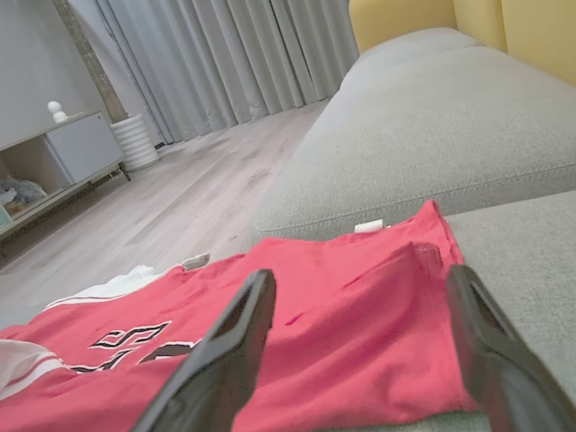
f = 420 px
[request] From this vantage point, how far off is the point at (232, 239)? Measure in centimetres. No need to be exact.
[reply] Around 150 cm.
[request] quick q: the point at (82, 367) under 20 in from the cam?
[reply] Yes.
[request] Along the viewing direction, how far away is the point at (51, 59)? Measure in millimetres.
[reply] Around 3175 mm.
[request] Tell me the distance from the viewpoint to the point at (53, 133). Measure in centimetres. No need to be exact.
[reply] Around 259 cm.
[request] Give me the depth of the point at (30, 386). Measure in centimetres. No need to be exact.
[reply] Around 29 cm.
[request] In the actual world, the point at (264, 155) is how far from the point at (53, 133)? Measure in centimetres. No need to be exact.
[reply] Around 117 cm.
